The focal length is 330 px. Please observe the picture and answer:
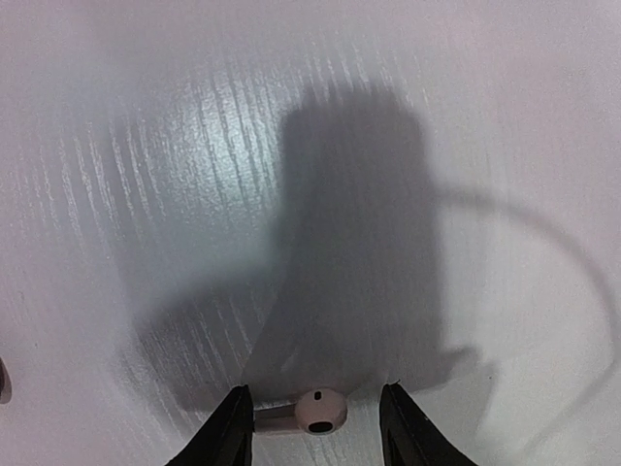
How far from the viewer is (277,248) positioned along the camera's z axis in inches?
3.46

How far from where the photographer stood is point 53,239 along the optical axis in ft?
0.270

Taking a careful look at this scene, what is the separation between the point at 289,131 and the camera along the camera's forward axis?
0.082 metres

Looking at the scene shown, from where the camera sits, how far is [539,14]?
0.255ft

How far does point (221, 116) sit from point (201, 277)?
0.044 m

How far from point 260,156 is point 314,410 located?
0.071 meters

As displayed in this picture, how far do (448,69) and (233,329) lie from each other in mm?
97

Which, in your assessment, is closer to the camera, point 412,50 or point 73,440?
point 412,50

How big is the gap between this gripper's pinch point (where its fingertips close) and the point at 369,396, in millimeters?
20

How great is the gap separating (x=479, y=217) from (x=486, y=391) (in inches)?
2.77

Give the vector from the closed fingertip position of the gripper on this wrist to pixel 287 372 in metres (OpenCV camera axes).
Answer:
(-0.009, -0.009, 0.003)

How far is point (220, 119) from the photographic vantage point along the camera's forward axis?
80 millimetres

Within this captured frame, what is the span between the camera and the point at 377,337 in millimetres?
96

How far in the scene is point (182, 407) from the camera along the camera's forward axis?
9.7 cm

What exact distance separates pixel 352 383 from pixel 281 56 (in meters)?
0.099

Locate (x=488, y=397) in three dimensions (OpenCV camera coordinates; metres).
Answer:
(0.070, 0.066, 0.107)

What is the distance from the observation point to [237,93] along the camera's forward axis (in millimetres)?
79

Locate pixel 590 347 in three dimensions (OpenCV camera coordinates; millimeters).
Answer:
(129, 53, 109)

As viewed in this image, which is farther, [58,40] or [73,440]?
[73,440]

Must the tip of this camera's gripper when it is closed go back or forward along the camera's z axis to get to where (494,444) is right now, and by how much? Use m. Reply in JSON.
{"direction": "forward", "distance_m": 0.022}

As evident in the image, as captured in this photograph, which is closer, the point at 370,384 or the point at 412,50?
the point at 412,50

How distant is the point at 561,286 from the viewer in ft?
0.325

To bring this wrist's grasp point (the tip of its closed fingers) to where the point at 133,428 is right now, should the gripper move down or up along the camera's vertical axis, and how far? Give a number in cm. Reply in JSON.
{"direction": "down", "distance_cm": 2.3}

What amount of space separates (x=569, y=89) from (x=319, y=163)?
0.094 metres

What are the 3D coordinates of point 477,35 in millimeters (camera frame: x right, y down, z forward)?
(50, -59, 79)
